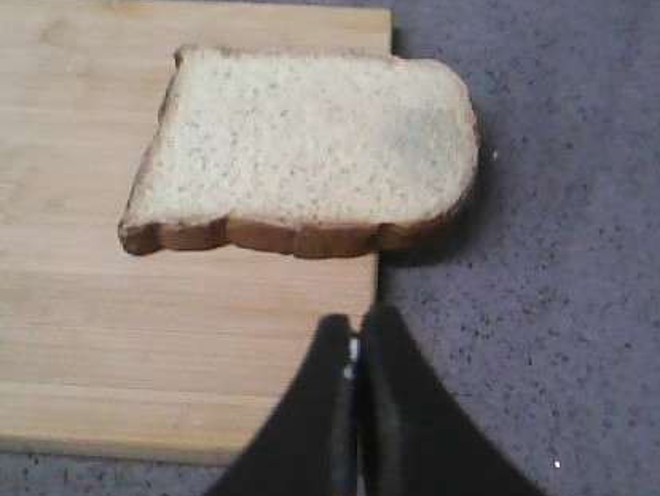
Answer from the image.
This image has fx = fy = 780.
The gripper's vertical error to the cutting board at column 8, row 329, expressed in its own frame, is 9 cm down.
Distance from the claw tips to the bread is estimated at 21 cm.
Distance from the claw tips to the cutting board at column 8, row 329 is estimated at 22 cm.
